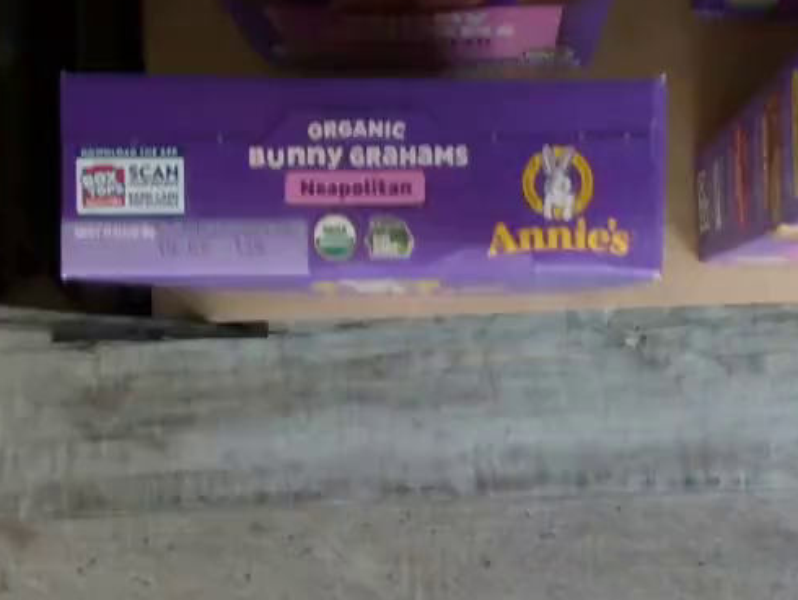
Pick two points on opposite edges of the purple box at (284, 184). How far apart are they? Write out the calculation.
Actual size ≈ 13.5 cm
Opposite edges: (65, 182), (664, 188)
Size in the image = √((664 − 65)² + (188 − 182)²) = 599 px
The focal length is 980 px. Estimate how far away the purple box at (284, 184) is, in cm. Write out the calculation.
Depth = focal length × actual size / size in the image = 980 × 13.5 / 599 = 22.1 cm
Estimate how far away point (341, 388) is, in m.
0.49
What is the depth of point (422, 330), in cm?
49.4
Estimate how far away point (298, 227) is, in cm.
22.1
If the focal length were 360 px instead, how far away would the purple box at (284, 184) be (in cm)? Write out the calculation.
Depth = focal length × actual size / size in the image = 360 × 13.5 / 599 = 8.1 cm
